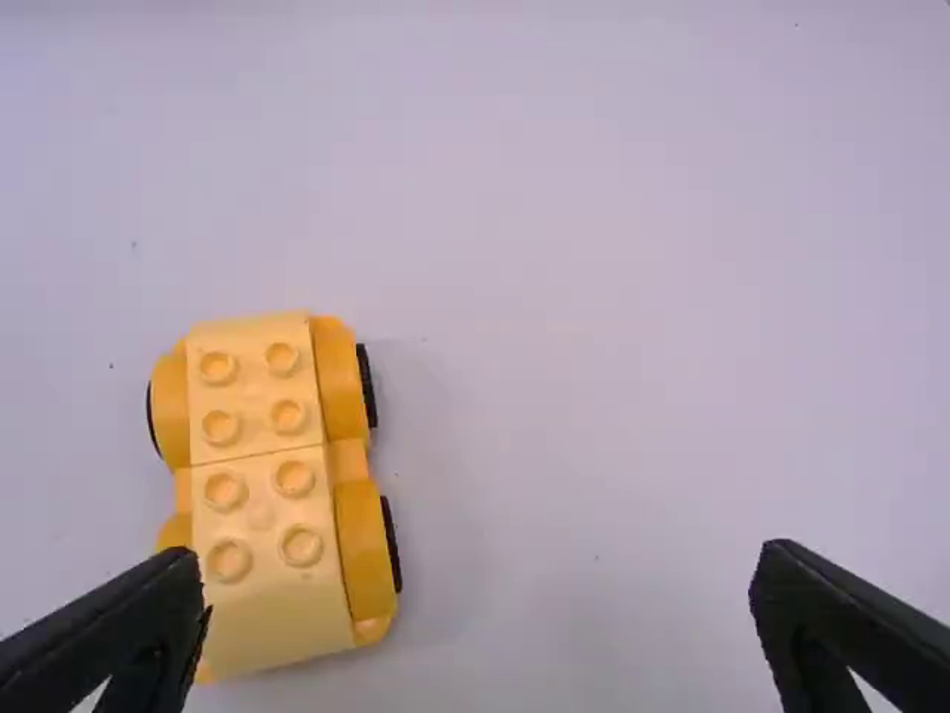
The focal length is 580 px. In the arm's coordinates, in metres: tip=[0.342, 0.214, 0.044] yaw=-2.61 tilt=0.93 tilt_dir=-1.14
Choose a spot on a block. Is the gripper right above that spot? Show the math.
Block: at (264, 545)
Spot straight below the gripper: (443, 611)
Offset right in the picture ≈ -0.045 m
Offset up in the picture ≈ 0.011 m
Picture right, in the arm's axes = (cos(yaw), sin(yaw)) = (cos(-2.61), sin(-2.61)) = (-0.862, -0.507)
Picture up, in the arm's axes = (-sin(yaw), cos(yaw)) = (0.507, -0.862)
Move = offset right × picture right + offset up × picture up = -0.045 × (-0.862, -0.507) + 0.011 × (0.507, -0.862) = (0.044, 0.013) m
New position = tip + move = (0.342, 0.214) + (0.044, 0.013) = (0.386, 0.227) m
Length of the move = √(0.044² + 0.013²) = 0.046 m
Lined up (within 0.02 m)? 0.046 ≥ 0.02, so no
